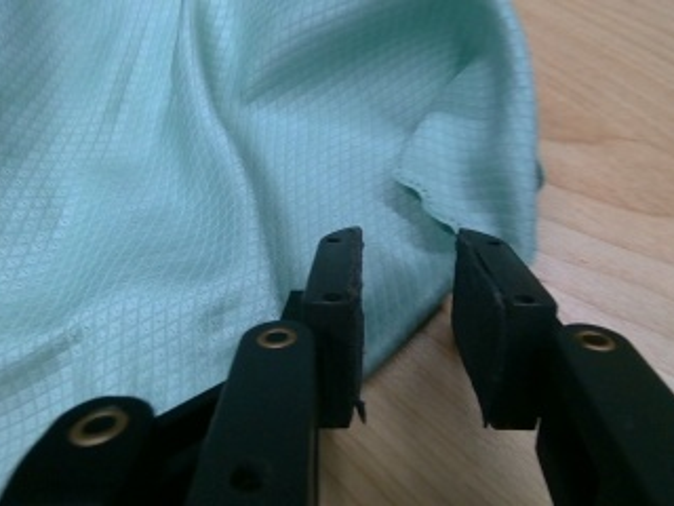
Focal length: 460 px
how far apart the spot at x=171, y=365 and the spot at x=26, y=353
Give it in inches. About 1.1 inches.
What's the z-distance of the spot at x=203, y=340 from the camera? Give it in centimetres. It's roughly 9.6 centimetres from the lens.
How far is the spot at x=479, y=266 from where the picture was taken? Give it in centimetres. 8.1 centimetres from the camera.
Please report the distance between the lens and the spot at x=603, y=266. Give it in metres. The spot at x=603, y=266 sits about 0.113 metres away.
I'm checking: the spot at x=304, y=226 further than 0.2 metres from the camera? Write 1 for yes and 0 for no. 0
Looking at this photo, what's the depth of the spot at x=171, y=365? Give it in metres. Around 0.094 metres.
